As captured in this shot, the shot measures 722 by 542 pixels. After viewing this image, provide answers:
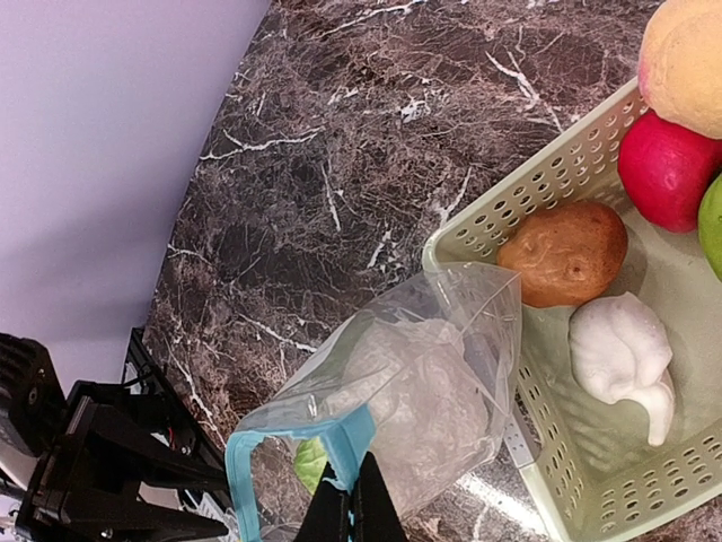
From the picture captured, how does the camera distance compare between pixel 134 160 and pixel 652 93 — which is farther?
pixel 134 160

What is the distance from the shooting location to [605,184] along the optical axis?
0.233 metres

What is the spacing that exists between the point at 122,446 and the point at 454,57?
1.347 feet

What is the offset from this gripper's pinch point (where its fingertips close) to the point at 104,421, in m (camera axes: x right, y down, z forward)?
(-0.130, 0.027, 0.071)

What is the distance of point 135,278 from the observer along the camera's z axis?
25.04 inches

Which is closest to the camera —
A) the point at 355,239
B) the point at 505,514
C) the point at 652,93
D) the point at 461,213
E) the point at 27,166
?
the point at 652,93

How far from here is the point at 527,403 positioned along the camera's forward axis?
0.205 metres

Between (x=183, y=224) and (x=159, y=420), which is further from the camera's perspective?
(x=183, y=224)

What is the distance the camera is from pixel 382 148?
1.211ft

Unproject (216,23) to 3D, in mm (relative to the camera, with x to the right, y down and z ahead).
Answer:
(-245, -451, 574)

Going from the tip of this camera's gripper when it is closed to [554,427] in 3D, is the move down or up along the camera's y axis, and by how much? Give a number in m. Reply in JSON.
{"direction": "down", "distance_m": 0.050}

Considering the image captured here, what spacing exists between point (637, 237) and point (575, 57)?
0.545 feet

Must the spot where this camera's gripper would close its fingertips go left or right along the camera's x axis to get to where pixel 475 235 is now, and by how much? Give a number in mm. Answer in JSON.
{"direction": "right", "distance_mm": 79}

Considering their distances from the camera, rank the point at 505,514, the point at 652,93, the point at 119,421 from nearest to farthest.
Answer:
the point at 652,93, the point at 119,421, the point at 505,514

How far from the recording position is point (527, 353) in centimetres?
25.2

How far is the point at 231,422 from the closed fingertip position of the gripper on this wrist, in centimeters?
40.5

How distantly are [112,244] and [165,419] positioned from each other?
31.1 cm

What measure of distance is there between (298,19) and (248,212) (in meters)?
0.322

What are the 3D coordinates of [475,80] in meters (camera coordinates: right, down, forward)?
(0.116, -0.177, 0.316)

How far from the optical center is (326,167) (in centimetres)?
41.2

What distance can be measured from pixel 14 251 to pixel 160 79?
37.7cm

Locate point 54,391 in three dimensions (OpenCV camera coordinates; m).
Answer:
(-0.142, 0.057, 0.142)

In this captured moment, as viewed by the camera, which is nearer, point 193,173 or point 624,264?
point 624,264

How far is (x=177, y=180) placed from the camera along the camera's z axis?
637 millimetres

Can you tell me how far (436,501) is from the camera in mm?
275

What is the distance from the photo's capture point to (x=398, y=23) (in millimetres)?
385

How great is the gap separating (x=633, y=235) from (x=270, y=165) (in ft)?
1.345
